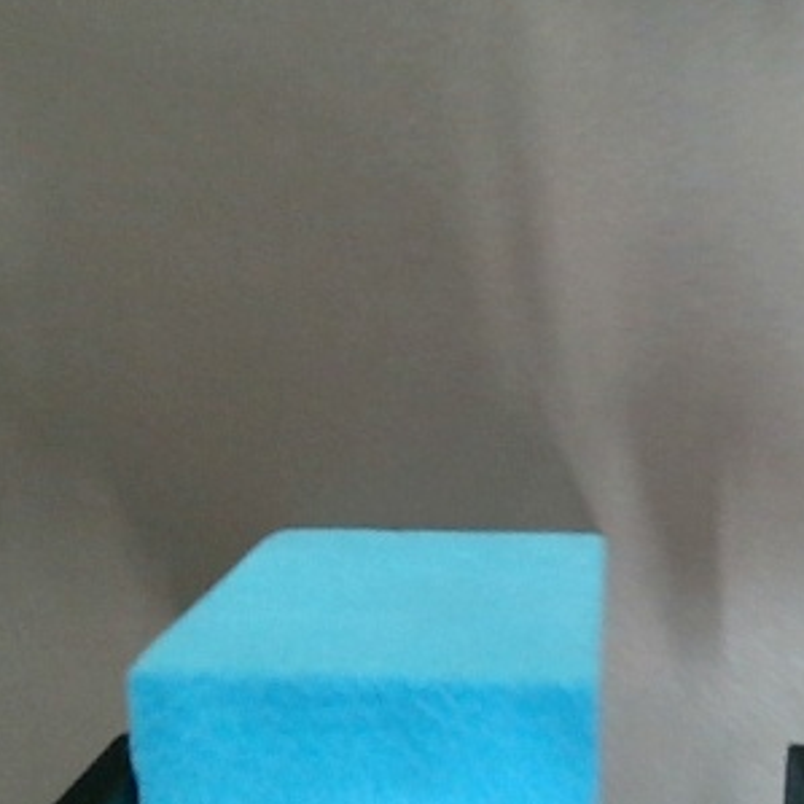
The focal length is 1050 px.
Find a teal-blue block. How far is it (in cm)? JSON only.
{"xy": [367, 716], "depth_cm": 12.2}
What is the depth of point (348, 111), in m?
0.17
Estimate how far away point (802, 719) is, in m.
0.18
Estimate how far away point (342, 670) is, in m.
0.12
